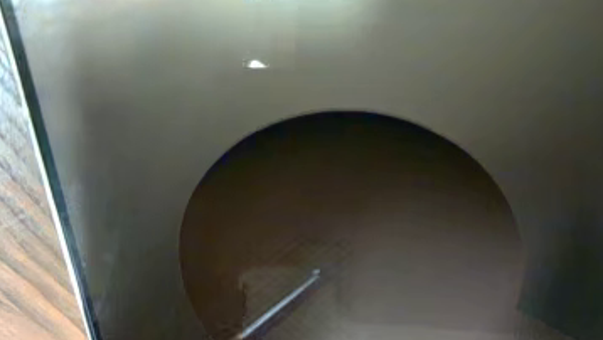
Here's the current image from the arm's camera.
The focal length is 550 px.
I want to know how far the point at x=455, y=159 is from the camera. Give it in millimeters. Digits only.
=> 73
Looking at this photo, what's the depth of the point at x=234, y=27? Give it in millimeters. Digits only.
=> 70
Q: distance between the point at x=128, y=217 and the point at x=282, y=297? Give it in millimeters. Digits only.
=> 24
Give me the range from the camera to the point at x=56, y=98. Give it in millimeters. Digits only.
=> 75
